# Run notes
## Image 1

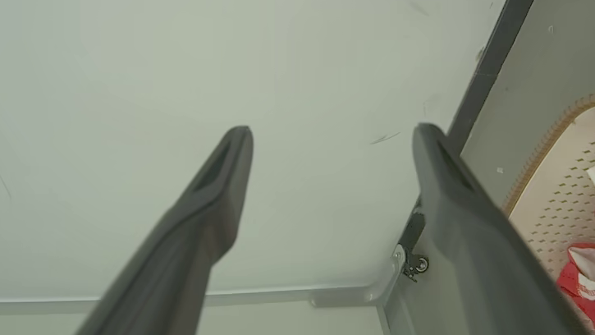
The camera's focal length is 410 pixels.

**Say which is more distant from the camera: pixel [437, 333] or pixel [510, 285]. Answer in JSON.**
{"answer": "pixel [437, 333]"}

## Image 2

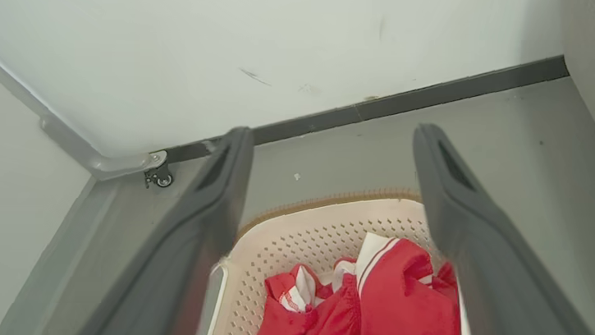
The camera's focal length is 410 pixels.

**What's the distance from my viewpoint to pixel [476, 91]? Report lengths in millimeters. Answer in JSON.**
{"answer_mm": 690}

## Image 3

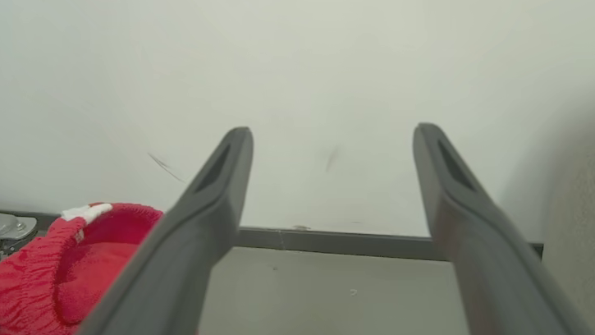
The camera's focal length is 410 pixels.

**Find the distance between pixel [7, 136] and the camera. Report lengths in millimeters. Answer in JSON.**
{"answer_mm": 646}

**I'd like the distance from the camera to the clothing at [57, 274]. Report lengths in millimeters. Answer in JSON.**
{"answer_mm": 215}

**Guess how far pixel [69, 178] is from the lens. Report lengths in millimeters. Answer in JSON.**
{"answer_mm": 684}

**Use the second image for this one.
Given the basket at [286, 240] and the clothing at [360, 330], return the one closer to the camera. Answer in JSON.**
{"answer": "clothing"}

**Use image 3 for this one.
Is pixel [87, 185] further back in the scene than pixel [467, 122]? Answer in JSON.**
{"answer": true}

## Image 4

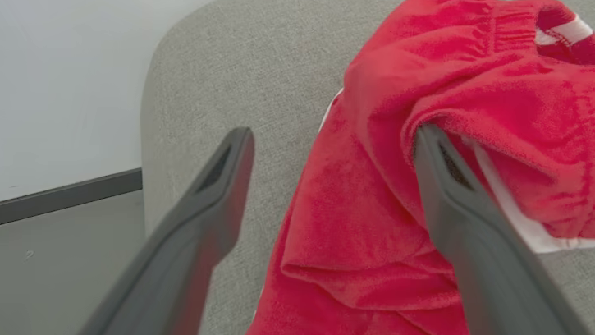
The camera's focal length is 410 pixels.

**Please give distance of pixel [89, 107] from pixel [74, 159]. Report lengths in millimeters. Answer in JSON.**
{"answer_mm": 114}

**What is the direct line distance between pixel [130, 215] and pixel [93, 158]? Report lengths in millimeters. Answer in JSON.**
{"answer_mm": 121}

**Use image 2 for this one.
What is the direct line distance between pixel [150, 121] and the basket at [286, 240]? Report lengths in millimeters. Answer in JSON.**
{"answer_mm": 488}

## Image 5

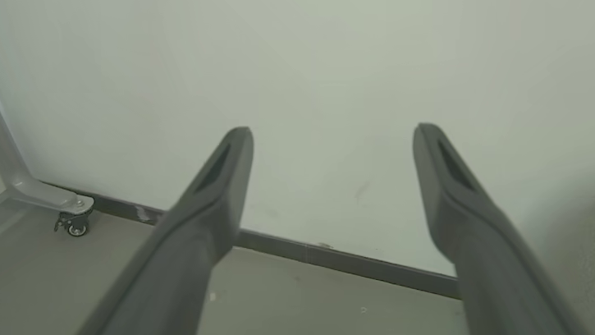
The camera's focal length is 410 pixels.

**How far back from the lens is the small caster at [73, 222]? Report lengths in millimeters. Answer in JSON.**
{"answer_mm": 834}

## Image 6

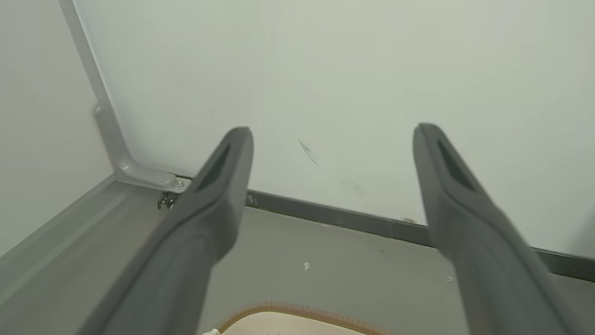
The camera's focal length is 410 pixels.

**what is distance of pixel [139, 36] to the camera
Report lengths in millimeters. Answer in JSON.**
{"answer_mm": 768}

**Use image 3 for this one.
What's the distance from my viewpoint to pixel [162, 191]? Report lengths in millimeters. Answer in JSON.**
{"answer_mm": 649}

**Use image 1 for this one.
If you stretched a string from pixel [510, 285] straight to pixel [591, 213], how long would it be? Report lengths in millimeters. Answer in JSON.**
{"answer_mm": 499}

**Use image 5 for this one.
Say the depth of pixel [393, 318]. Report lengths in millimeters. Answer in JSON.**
{"answer_mm": 659}

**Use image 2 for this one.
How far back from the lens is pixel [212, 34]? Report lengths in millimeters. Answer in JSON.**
{"answer_mm": 683}

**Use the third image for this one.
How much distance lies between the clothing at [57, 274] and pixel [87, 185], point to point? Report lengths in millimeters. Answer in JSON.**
{"answer_mm": 522}

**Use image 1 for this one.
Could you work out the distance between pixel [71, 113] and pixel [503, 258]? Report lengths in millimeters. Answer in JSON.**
{"answer_mm": 677}

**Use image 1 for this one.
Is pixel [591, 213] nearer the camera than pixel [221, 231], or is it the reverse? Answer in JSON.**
{"answer": "pixel [221, 231]"}

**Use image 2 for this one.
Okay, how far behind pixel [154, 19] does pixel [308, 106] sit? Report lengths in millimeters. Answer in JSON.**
{"answer_mm": 112}

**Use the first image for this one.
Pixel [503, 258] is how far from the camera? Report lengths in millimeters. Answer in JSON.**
{"answer_mm": 68}

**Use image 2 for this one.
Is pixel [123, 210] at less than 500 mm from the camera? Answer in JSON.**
{"answer": false}

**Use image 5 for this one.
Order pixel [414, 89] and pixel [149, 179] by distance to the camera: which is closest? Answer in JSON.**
{"answer": "pixel [414, 89]"}

